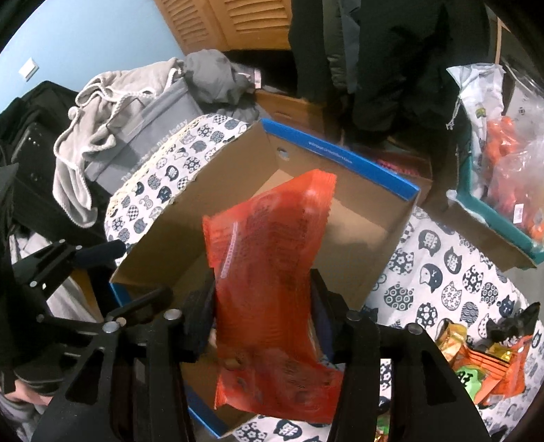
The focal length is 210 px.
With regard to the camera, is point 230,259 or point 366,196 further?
point 366,196

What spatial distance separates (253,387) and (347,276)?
210 mm

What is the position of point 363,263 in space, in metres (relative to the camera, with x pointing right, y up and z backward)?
(0.123, -0.056, -0.265)

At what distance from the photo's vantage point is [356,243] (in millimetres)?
280

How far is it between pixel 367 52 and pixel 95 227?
88.5cm

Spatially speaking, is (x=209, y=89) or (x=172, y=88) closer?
(x=172, y=88)

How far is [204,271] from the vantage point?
1.031 feet

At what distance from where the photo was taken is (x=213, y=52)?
596 mm

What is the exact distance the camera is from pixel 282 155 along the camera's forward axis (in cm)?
32.4

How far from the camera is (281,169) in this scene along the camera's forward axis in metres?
0.361

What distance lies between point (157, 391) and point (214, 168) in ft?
0.850

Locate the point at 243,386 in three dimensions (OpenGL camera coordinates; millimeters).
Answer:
(-13, -82, -83)

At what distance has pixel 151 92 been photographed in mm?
448

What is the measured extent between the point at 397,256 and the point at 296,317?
0.221m

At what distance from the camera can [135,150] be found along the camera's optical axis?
434 mm

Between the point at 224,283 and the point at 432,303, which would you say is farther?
the point at 432,303

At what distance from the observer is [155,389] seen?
0.038 m

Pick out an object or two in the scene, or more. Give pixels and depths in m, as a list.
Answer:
- orange packet [267, 274]: 0.101 m
